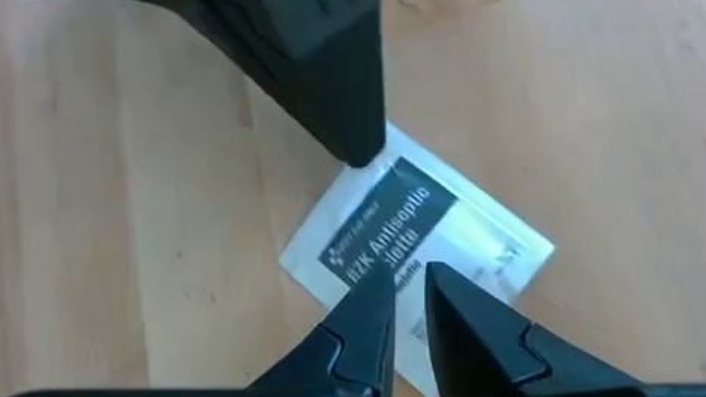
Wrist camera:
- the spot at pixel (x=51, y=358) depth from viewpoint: 6 inches.
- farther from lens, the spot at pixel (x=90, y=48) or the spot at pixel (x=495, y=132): The spot at pixel (x=90, y=48).
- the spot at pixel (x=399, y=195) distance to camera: 5 inches.
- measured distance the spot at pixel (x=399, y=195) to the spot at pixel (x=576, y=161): 2 inches.
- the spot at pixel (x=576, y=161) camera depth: 5 inches.
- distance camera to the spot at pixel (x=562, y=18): 5 inches.
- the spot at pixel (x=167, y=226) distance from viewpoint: 6 inches.
